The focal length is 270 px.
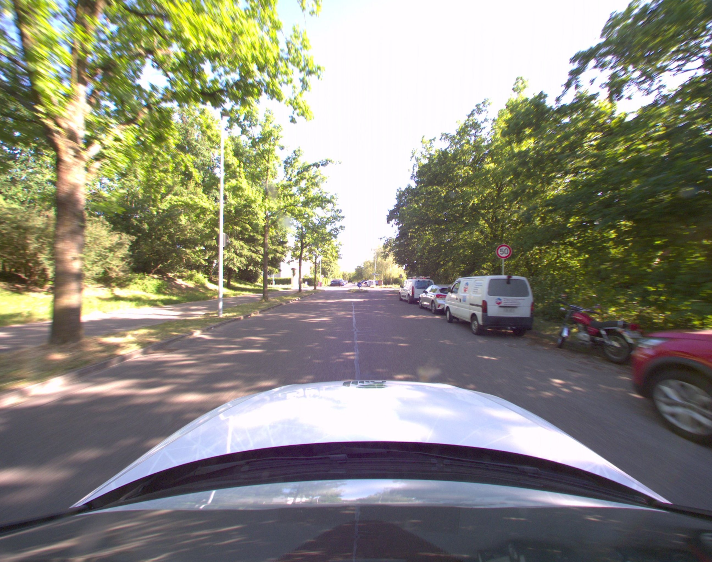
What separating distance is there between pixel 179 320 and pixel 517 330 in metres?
11.6

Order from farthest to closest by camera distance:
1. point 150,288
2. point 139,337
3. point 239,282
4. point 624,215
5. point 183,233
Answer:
point 239,282
point 183,233
point 150,288
point 139,337
point 624,215

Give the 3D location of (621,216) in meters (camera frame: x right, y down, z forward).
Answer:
(5.72, -1.36, 5.85)

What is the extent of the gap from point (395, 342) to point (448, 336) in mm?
1910

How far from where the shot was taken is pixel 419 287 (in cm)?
1838

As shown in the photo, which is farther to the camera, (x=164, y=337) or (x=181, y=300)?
(x=181, y=300)

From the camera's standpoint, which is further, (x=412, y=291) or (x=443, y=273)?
(x=443, y=273)

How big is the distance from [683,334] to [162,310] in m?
16.7

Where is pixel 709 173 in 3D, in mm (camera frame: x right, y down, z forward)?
(6269, -1893, 4799)

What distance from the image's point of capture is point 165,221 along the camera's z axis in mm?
18564

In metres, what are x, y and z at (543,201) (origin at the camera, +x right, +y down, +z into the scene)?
(5.01, -2.10, 7.31)

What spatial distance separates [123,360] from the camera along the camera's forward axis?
17.7 feet

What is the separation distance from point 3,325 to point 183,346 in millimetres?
6731

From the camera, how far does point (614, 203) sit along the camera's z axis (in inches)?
245

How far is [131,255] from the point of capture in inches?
605

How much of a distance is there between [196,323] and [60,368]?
4801mm

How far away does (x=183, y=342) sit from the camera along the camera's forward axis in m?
7.01

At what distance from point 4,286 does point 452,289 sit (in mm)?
19414

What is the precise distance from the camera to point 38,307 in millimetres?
10428

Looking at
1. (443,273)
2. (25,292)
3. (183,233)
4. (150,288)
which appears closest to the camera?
(25,292)

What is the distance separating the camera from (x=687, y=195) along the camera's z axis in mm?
4969

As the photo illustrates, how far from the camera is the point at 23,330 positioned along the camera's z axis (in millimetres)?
7702
